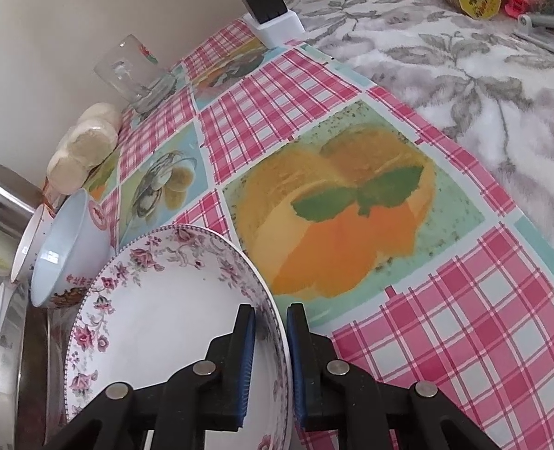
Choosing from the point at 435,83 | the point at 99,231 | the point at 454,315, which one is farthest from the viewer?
the point at 99,231

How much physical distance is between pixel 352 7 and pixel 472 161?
26.9 cm

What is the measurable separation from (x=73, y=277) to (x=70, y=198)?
10.2 centimetres

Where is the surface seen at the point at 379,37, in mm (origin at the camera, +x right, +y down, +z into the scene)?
(91, -166, 202)

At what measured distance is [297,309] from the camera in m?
0.11

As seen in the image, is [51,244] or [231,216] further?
[51,244]

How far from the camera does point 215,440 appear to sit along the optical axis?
108 mm

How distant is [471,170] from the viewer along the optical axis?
0.377 feet

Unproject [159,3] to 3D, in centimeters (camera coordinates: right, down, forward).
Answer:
(-22.2, -43.2, 39.7)

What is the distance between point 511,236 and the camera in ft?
0.30

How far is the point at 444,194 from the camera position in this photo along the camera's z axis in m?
0.12

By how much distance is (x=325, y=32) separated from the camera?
0.817ft

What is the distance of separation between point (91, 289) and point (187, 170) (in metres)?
0.12

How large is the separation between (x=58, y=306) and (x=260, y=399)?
17.9 centimetres

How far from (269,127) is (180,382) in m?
0.18

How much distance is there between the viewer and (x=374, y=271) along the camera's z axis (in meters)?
0.12

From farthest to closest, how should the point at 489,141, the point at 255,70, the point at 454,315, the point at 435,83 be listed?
the point at 255,70, the point at 435,83, the point at 489,141, the point at 454,315

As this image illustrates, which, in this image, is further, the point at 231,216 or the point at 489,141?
the point at 231,216

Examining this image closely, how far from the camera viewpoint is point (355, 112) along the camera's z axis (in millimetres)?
170

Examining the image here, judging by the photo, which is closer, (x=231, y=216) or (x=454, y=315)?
(x=454, y=315)

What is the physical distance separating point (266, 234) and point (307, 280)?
38 millimetres

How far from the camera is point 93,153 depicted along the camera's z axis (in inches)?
14.41

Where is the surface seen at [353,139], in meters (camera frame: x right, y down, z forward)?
(0.045, -0.051, 0.161)
